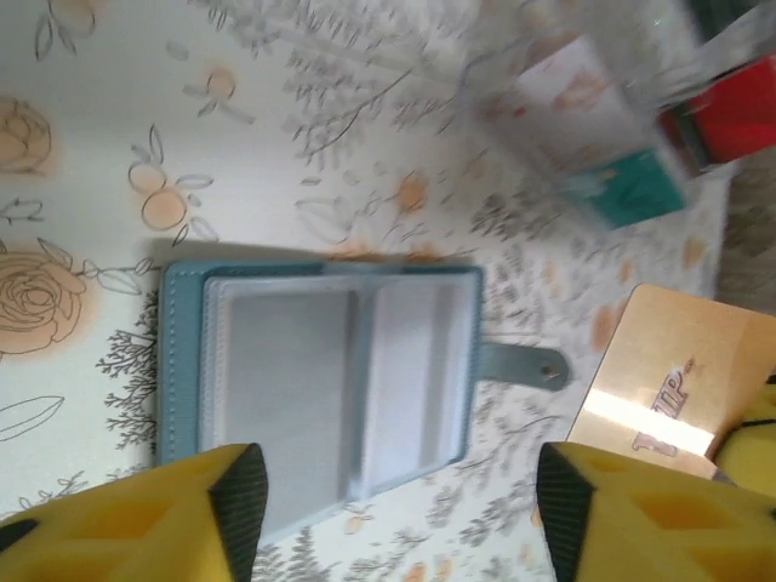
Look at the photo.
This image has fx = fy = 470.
Q: I need to line up with the wallet at [327, 389]. How far sideways? Report lengths in mm. Use signs: + is right.
A: -26
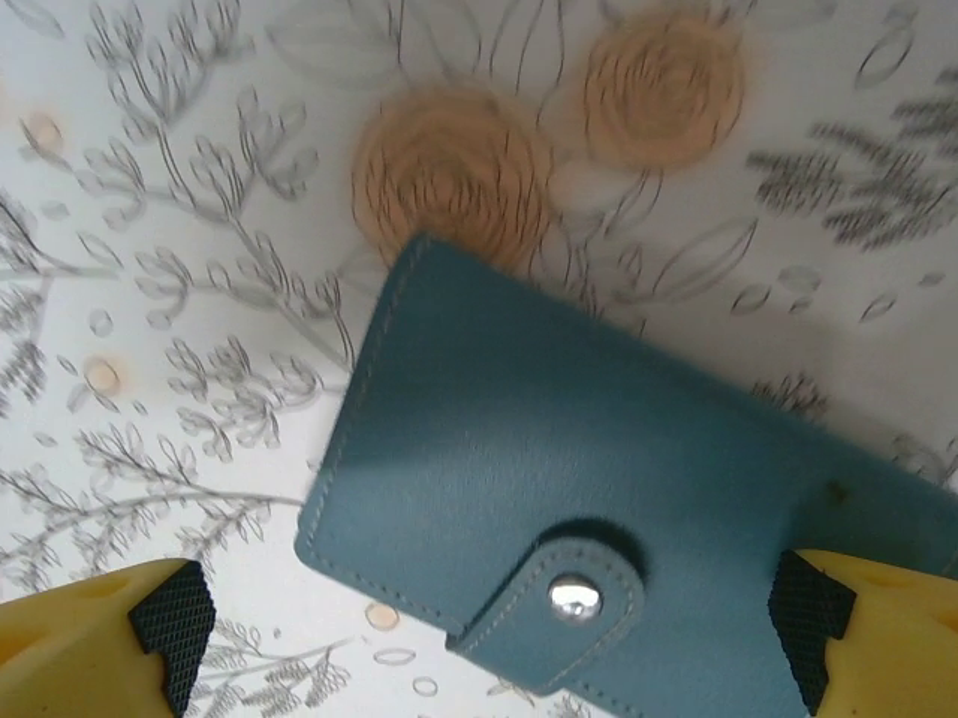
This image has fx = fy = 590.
Q: I need to line up with the wallet at [599, 479]. How far sideways? Report lengths in mm. Use signs: + is right.
A: +20
